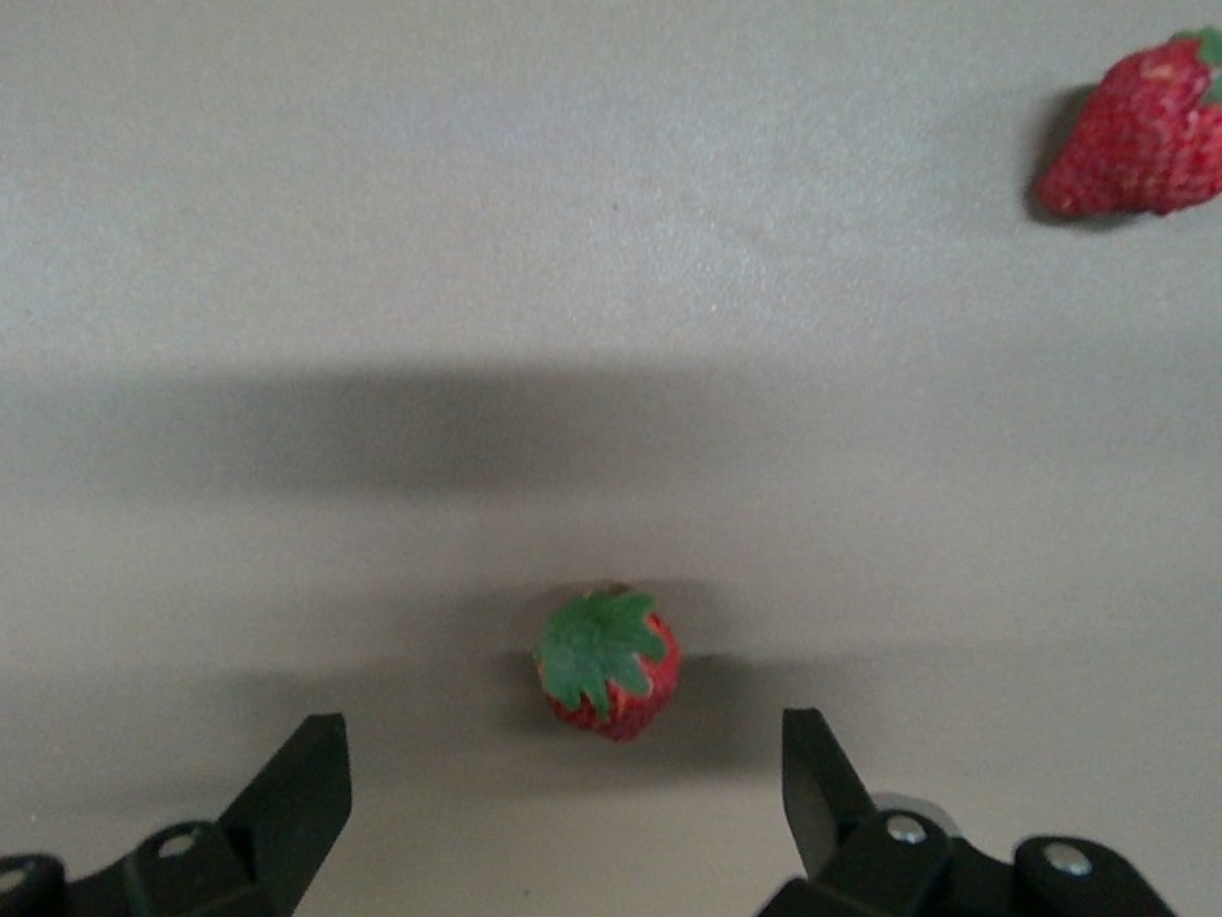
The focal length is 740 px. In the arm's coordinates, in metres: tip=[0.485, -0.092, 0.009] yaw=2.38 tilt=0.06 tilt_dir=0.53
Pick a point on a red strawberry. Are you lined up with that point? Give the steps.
Red strawberry: at (1142, 148)
Where the gripper would land: (567, 730)
Gap right in the picture ≈ 0.108 m
Gap up in the picture ≈ 0.119 m
Picture right, in the arm's axes = (cos(yaw), sin(yaw)) = (cos(2.38), sin(2.38)) = (-0.724, 0.690)
Picture up, in the arm's axes = (-sin(yaw), cos(yaw)) = (-0.690, -0.724)
Move = gap right * picture right + gap up * picture up = 0.108 * (-0.724, 0.690) + 0.119 * (-0.690, -0.724) = (-0.160, -0.012) m
New position = tip + move = (0.485, -0.092) + (-0.160, -0.012) = (0.325, -0.104) m
Length of the move = sqrt((-0.160)^2 + (-0.012)^2) = 0.160 m
Lined up (within 0.02 m)? 0.160 >= 0.02, so no
